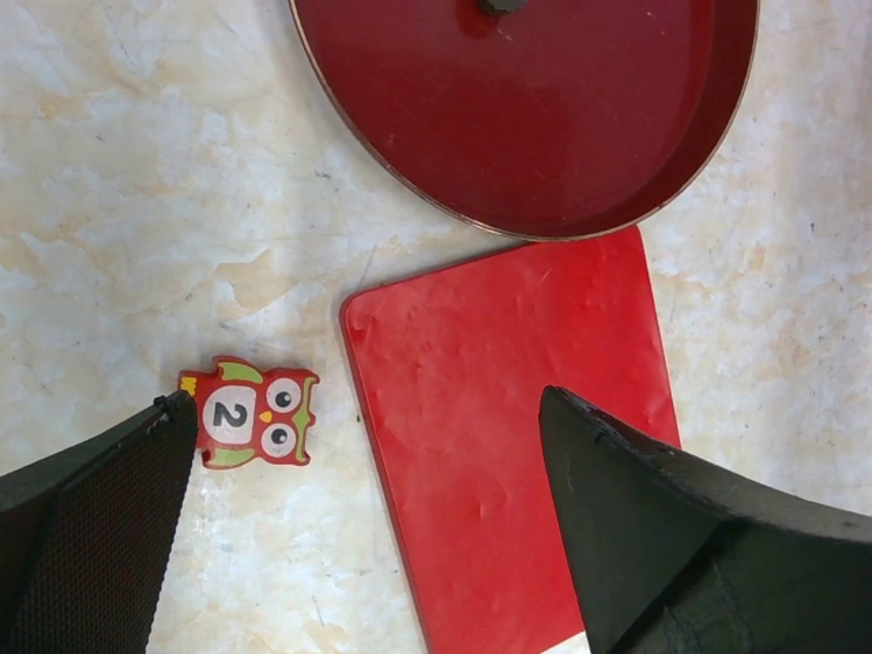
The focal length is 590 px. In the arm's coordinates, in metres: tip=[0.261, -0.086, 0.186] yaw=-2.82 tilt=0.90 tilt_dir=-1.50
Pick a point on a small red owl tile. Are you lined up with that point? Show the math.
Small red owl tile: at (255, 418)
Where the gripper would land, going straight down: (268, 360)
Error right in the image ≈ -0.008 m
Error up in the image ≈ -0.028 m
Image right, in the arm's axes = (cos(yaw), sin(yaw)) = (cos(-2.82), sin(-2.82)) = (-0.949, -0.316)
Image up, in the arm's axes = (-sin(yaw), cos(yaw)) = (0.316, -0.949)
Move = error right × image right + error up × image up = -0.008 × (-0.949, -0.316) + (-0.028) × (0.316, -0.949) = (-0.001, 0.029) m
New position = tip + move = (0.261, -0.086) + (-0.001, 0.029) = (0.260, -0.057) m
Length of the move = √((-0.001)² + 0.029²) = 0.029 m
Lined up (within 0.02 m)? 0.029 ≥ 0.02, so no
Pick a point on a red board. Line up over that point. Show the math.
Red board: at (529, 319)
Where the gripper would land, going straight down: (268, 360)
Error right in the image ≈ 0.154 m
Error up in the image ≈ 0.022 m
Image right, in the arm's axes = (cos(yaw), sin(yaw)) = (cos(-2.82), sin(-2.82)) = (-0.949, -0.316)
Image up, in the arm's axes = (-sin(yaw), cos(yaw)) = (0.316, -0.949)
Move = error right × image right + error up × image up = 0.154 × (-0.949, -0.316) + 0.022 × (0.316, -0.949) = (-0.139, -0.070) m
New position = tip + move = (0.261, -0.086) + (-0.139, -0.070) = (0.122, -0.156) m
Length of the move = √((-0.139)² + (-0.070)²) = 0.156 m
Lined up before the move (within 0.02 m)? 0.156 ≥ 0.02, so no
